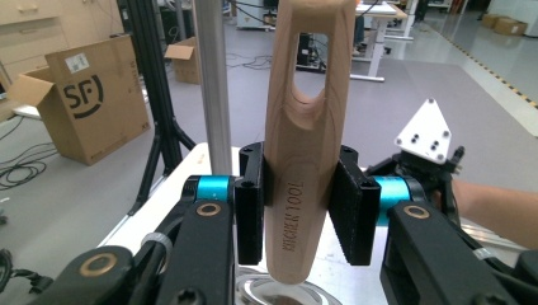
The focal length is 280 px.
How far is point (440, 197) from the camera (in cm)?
32.9
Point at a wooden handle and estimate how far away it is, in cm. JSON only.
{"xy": [305, 118], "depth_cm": 8.6}
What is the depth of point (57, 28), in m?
2.273
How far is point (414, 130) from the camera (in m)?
0.309
